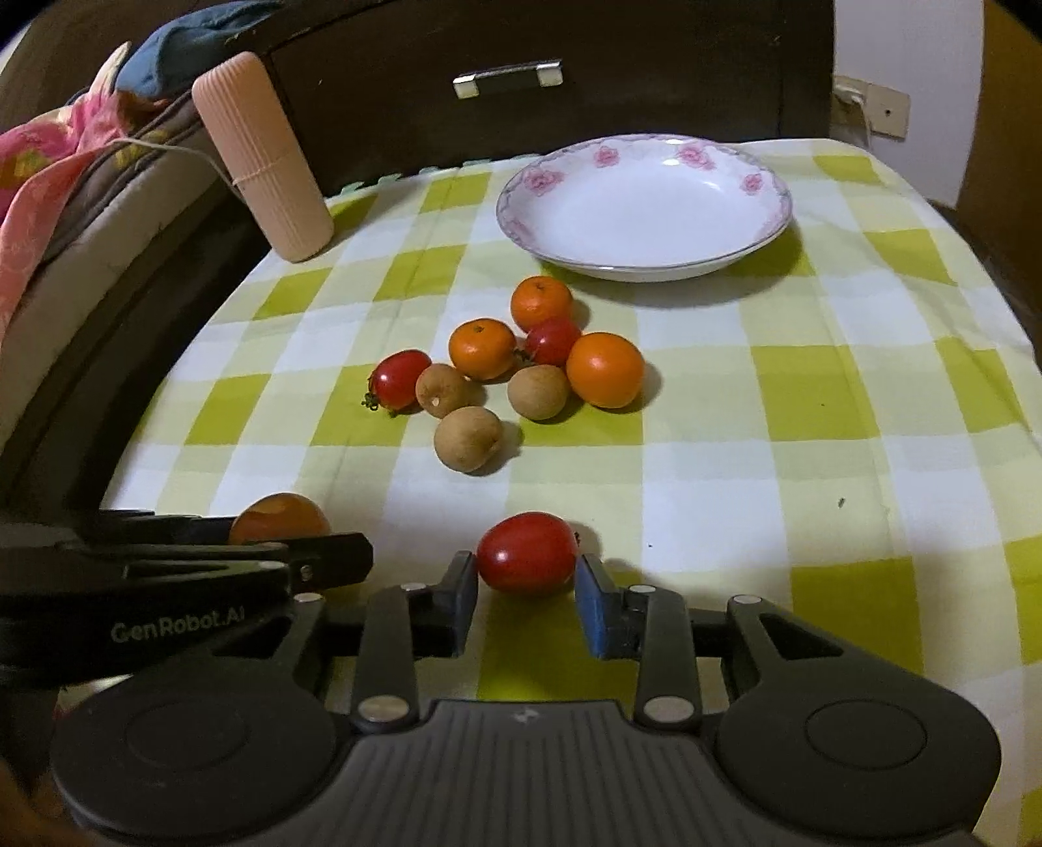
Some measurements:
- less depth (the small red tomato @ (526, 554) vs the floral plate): small red tomato
